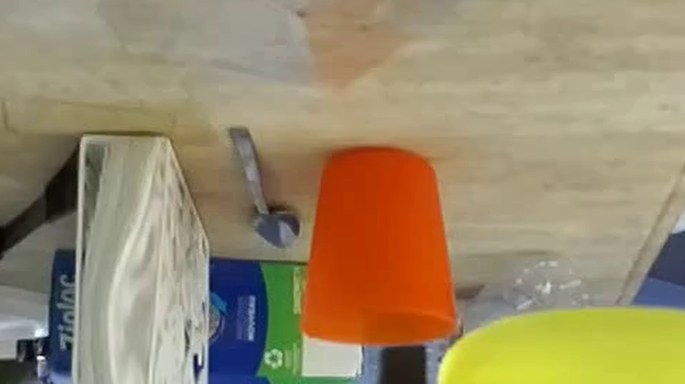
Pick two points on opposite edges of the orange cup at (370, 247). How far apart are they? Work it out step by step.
Actual size ~ 6.9 cm
Opposite edges: (311, 247), (447, 247)
Apparent size = 447 - 311 = 136 px
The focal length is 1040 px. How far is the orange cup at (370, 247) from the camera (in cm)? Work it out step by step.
Distance = focal length * actual size / apparent size = 1040 * 6.9 / 136 = 52.8 cm
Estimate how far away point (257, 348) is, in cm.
67.2
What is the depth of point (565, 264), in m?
0.709
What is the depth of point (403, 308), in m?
0.493
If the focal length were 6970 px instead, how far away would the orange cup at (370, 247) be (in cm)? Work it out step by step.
Distance = focal length * actual size / apparent size = 6970 * 6.9 / 136 = 353.6 cm
